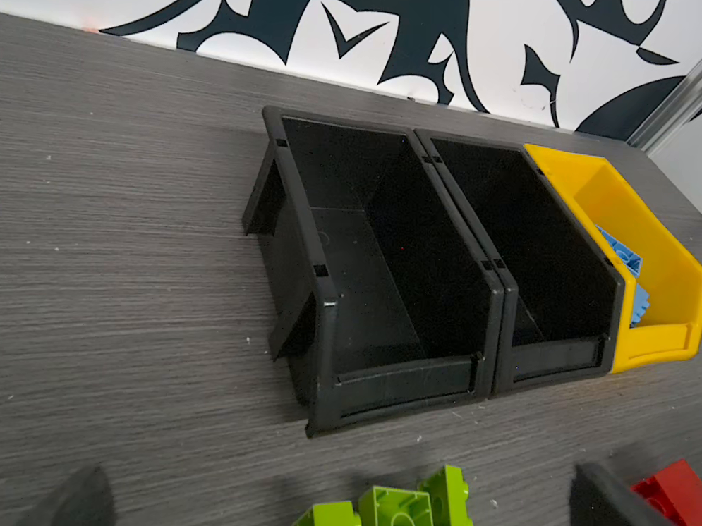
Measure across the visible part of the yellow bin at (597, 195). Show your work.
Actual span ≈ 18.4 cm
Opposite edges: (595, 156), (675, 360)
Span in the image = √((675 − 595)² + (360 − 156)²) = 219 px
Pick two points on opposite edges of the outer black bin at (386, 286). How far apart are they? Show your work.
Actual span ≈ 18.1 cm
Opposite edges: (342, 120), (406, 410)
Span in the image = √((406 − 342)² + (410 − 120)²) = 297 px
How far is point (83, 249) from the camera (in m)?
0.28
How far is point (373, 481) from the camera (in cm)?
25.9
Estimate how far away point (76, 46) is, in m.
0.41
